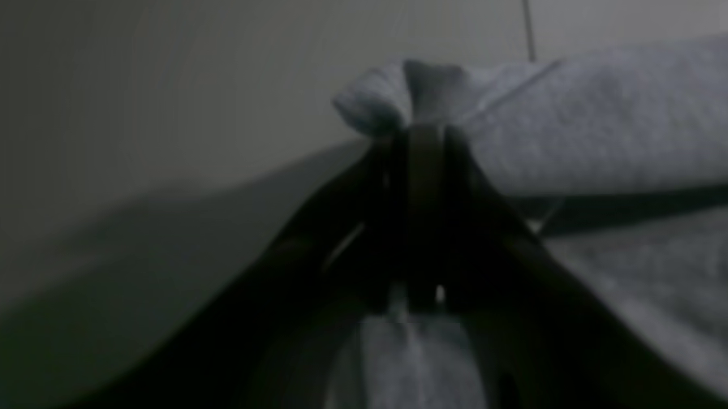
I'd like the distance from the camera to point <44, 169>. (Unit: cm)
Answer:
16.6 cm
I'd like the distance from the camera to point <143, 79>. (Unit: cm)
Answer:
16.5 cm
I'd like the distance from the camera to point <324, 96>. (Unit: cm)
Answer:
15.7 cm
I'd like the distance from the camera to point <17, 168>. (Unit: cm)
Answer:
16.7 cm
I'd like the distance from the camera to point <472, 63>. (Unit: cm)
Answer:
15.2 cm
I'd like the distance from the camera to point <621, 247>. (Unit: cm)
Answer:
13.6 cm
